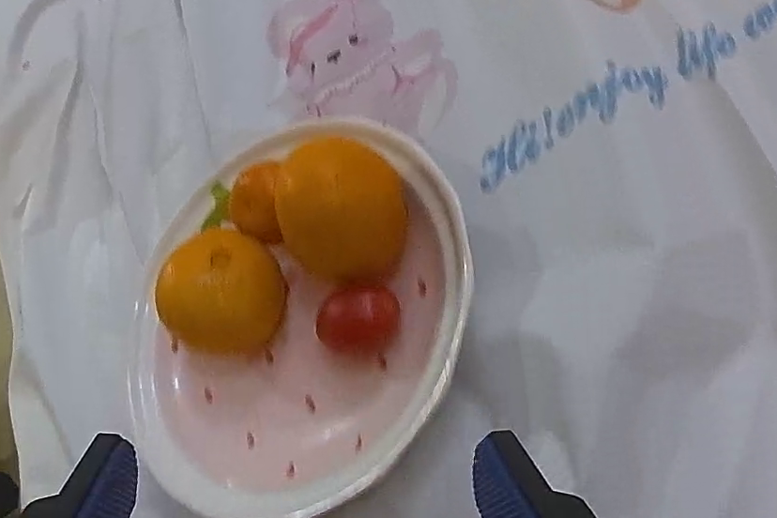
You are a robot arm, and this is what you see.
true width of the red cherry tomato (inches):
1.4
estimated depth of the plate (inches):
7.8
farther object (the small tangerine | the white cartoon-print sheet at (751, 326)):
small tangerine
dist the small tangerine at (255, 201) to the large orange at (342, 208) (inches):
2.6
